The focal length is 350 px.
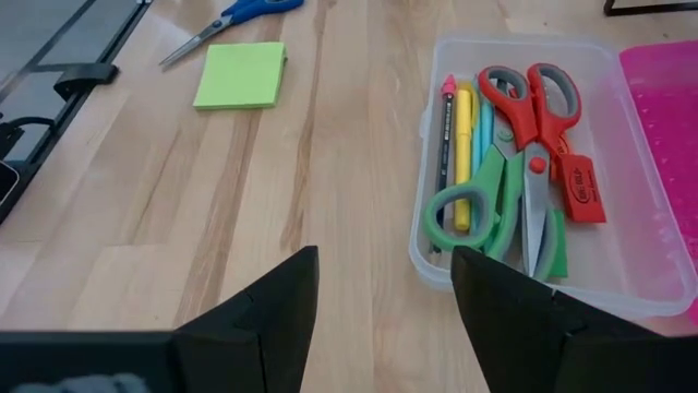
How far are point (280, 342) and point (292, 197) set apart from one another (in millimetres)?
194

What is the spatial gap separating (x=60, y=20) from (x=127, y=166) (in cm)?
283.1

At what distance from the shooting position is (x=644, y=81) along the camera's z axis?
279 mm

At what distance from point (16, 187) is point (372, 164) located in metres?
0.283

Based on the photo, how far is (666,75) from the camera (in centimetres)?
27.5

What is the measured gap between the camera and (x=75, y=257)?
0.801 ft

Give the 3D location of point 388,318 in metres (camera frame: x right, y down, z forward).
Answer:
(0.022, 0.069, 0.202)

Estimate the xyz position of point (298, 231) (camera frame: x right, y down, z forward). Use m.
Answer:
(-0.035, 0.024, 0.240)

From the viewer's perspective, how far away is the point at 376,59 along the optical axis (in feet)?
1.122

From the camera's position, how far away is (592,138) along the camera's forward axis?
0.821ft

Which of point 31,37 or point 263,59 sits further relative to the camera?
point 31,37

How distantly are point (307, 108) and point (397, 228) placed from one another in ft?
0.468

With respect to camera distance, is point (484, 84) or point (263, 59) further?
point (263, 59)

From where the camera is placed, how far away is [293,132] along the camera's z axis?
295 mm

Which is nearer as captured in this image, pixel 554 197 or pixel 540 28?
pixel 554 197

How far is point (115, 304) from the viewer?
0.728ft

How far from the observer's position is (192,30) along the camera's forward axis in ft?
1.333

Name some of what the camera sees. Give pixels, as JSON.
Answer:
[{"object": "clear box", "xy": [524, 164]}]
